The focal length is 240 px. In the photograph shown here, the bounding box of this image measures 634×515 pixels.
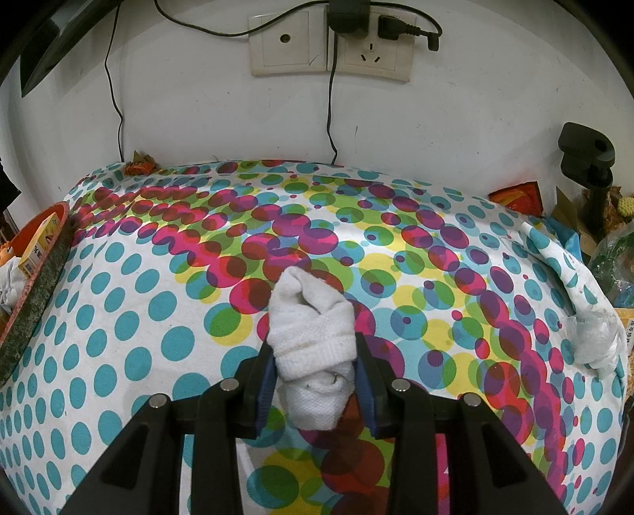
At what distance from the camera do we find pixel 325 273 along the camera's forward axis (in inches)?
6.51

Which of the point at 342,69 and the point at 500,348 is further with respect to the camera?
the point at 342,69

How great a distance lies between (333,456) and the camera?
0.300 feet

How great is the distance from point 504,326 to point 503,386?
0.046 meters

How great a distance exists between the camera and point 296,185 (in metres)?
0.242

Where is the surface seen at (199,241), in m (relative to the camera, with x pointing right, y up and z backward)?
(-0.096, 0.028, -0.190)

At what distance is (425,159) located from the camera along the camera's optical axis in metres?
0.237

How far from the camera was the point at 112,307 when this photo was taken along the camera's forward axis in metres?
0.144

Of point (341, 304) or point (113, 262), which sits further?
point (113, 262)

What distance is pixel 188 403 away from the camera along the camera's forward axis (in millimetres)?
69

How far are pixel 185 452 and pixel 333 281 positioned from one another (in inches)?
5.51

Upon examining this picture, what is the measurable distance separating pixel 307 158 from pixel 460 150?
185mm

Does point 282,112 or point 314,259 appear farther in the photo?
point 282,112

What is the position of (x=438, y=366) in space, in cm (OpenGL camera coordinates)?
(7.2, -5.3, -11.9)

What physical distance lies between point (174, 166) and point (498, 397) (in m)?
0.452

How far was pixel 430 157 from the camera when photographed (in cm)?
23.2

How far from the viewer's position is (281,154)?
276 mm
